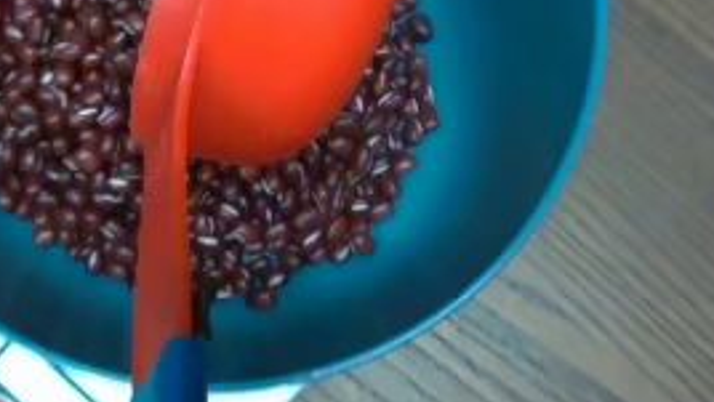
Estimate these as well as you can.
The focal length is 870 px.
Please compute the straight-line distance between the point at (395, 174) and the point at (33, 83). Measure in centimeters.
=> 9.9
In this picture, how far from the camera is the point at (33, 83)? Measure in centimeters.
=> 21.8
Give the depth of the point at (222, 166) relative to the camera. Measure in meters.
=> 0.228
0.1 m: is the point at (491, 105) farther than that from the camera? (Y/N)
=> Y
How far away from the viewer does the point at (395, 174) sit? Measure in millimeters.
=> 237
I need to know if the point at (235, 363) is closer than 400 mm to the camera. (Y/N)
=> Y
